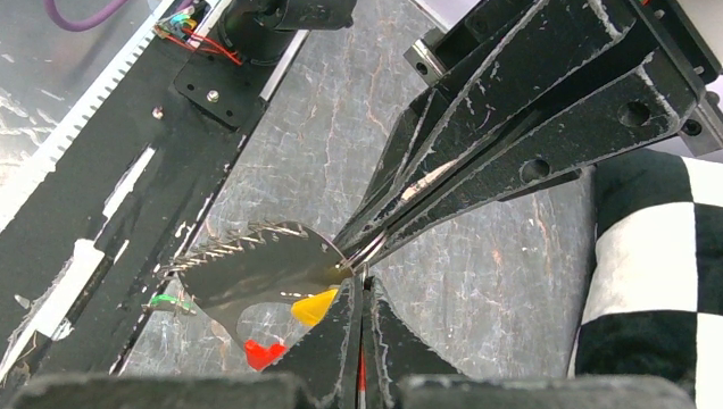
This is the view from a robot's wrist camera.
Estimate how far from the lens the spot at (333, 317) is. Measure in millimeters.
107
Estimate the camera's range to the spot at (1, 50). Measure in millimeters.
382
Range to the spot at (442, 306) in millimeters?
546
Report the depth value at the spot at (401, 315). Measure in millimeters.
514
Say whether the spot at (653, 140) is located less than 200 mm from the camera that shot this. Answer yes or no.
Yes.
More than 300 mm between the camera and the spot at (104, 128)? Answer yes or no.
Yes.
